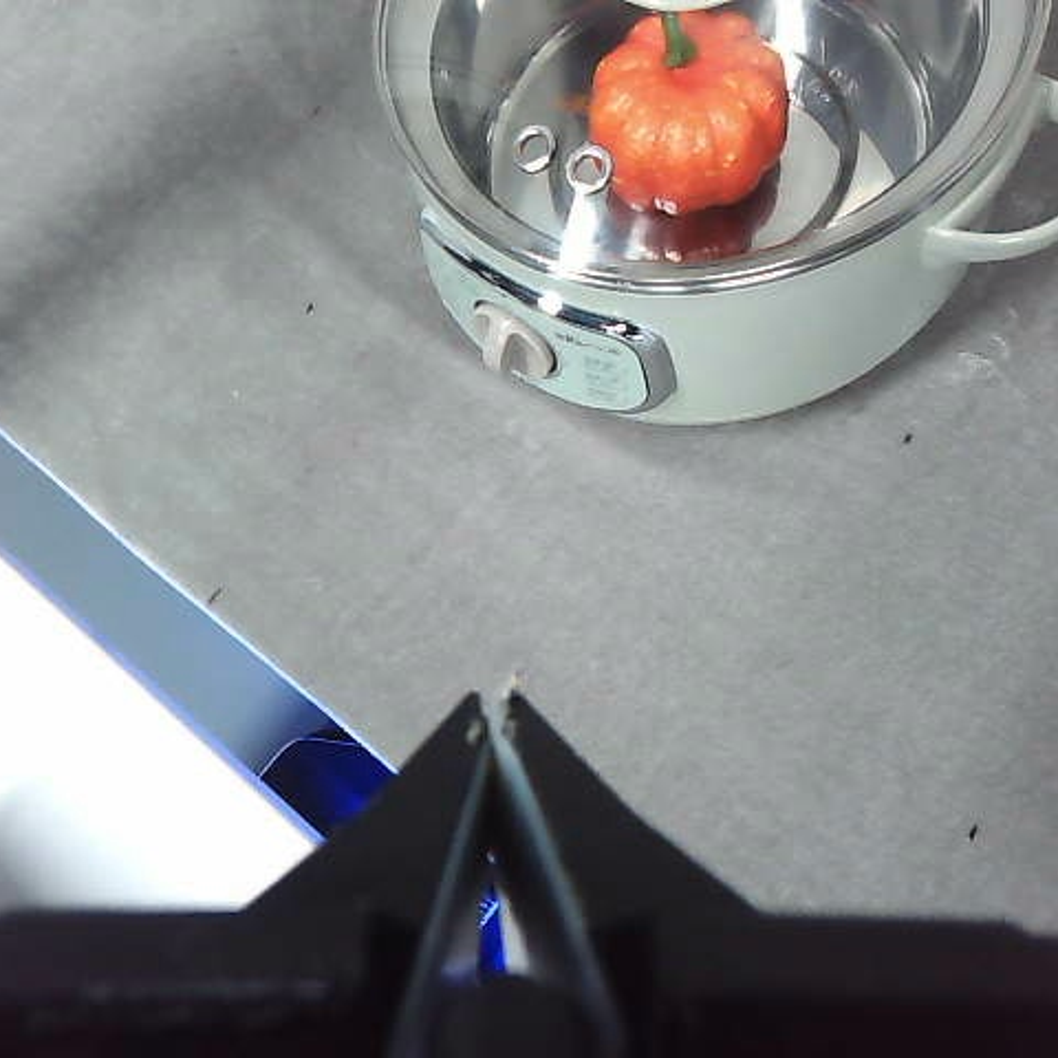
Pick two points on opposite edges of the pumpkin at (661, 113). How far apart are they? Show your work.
Physical size: about 7.9 cm
Opposite edges: (587, 113), (785, 113)
Size in pixels = 785 - 587 = 198 px
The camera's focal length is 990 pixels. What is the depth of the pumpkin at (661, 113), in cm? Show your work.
Distance = focal length * physical size / size in pixels = 990 * 7.9 / 198 = 39.5 cm
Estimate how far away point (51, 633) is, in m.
0.485
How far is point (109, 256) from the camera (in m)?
0.556
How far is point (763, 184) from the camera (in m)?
0.462
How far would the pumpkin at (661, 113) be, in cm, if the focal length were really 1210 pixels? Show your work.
Distance = focal length * physical size / size in pixels = 1210 * 7.9 / 198 = 48.3 cm
